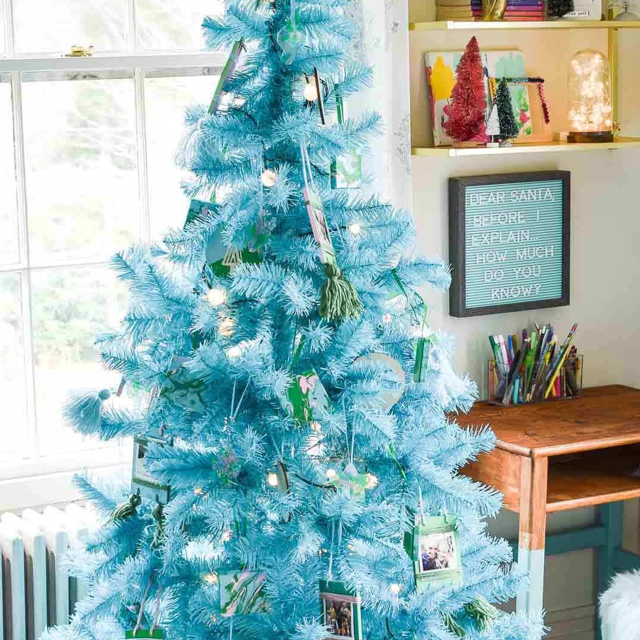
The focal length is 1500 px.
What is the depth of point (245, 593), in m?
2.56
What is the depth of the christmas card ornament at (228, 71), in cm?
261.7
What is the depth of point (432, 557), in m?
2.69
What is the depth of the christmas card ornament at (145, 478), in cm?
261.7
